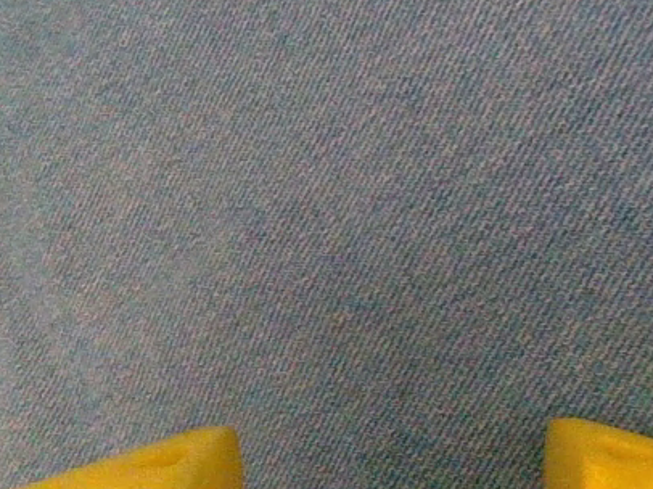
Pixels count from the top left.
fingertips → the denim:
4.8 centimeters.
